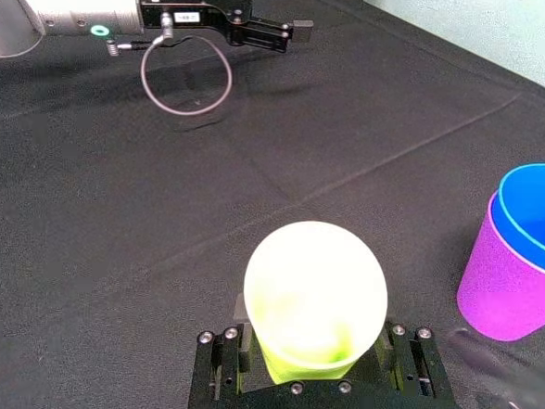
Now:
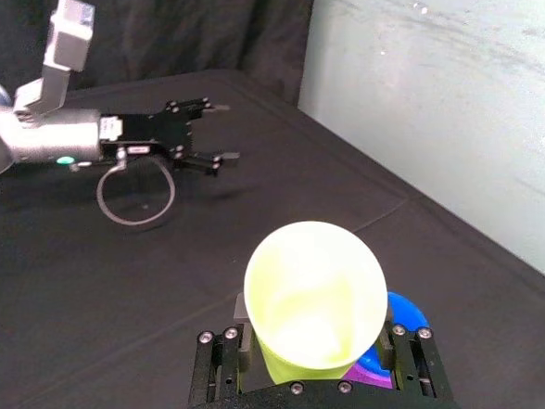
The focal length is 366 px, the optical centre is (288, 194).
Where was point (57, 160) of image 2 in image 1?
[91, 30]
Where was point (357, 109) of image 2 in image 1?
[431, 13]
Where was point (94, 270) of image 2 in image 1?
[142, 168]
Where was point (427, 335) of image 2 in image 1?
on the gripper
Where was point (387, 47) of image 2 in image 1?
out of view
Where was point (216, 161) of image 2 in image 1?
[285, 29]
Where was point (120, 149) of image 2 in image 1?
[165, 15]
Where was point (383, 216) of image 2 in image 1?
[492, 111]
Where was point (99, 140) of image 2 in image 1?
[139, 1]
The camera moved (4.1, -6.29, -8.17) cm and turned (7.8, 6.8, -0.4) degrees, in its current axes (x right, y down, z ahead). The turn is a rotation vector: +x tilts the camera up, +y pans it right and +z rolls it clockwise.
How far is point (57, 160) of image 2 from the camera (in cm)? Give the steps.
In image 1: (91, 30)
Lens distortion: small
With the camera's turn undone = (91, 30) rotated by (-7.8, -6.8, 0.4) degrees = (44, 76)
Disparity in y = 76 − 160 = -84 px
Pixels from centre = 76 − 194 = -118 px
Depth = (focal length × move down − pixels from centre × move ahead) / disparity = (366 × (-6.29) − (-118) × (-8.17)) / (-84) = (-2302.14 − 964.06) / (-84) = -3266.2 / (-84) = 38.9 cm
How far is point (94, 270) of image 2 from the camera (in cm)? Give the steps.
In image 1: (142, 168)
Lens distortion: small
With the camera's turn undone = (142, 168) rotated by (-7.8, -6.8, 0.4) degrees = (89, 217)
Disparity in y = 217 − 270 = -53 px
Pixels from centre = 217 − 194 = 23 px
Depth = (focal length × move down − pixels from centre × move ahead) / disparity = (366 × (-6.29) − 23 × (-8.17)) / (-53) = (-2302.14 − (-187.91)) / (-53) = -2114.23 / (-53) = 39.9 cm
